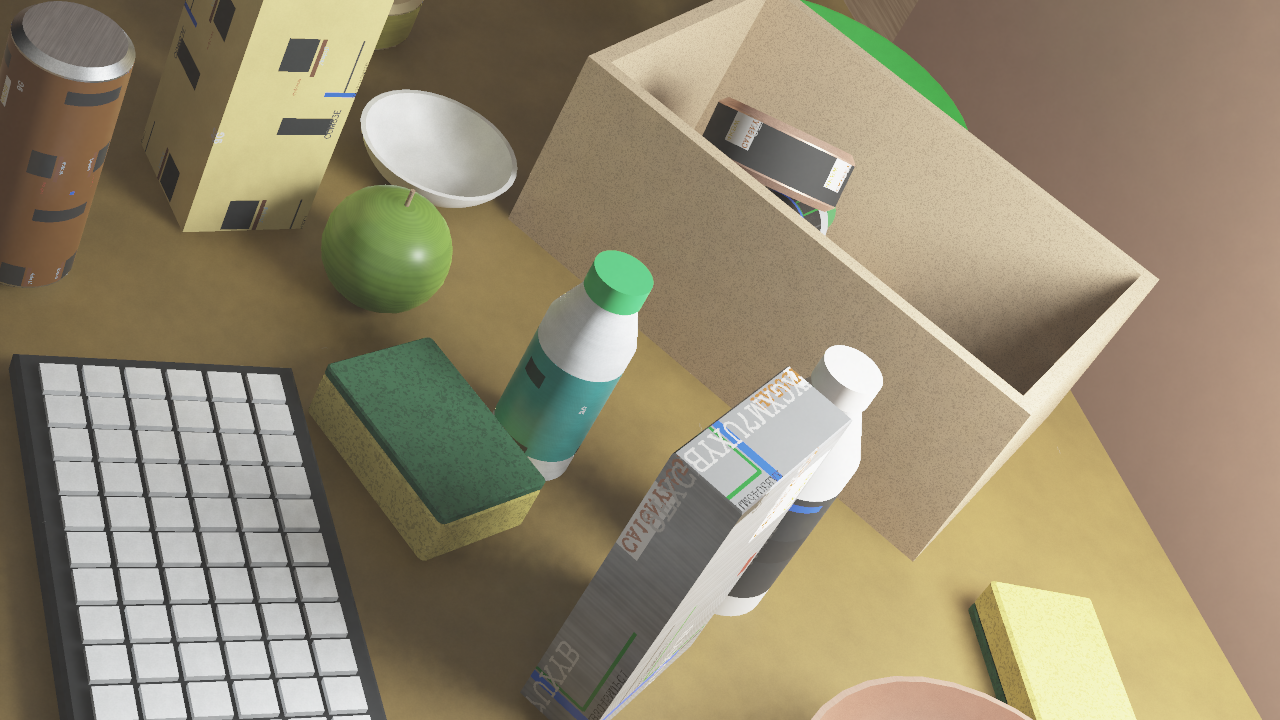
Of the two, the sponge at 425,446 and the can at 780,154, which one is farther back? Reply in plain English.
It's the can.

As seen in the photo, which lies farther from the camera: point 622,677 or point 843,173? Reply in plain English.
point 843,173

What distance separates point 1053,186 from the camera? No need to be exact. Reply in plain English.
Close to 1385 millimetres.

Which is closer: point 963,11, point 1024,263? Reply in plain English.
Point 1024,263.

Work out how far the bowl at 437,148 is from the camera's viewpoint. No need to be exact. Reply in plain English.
I'd say 1081 millimetres.

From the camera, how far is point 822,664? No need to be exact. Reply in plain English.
922 millimetres from the camera.

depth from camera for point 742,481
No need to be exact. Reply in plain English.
I'd say 733 millimetres.

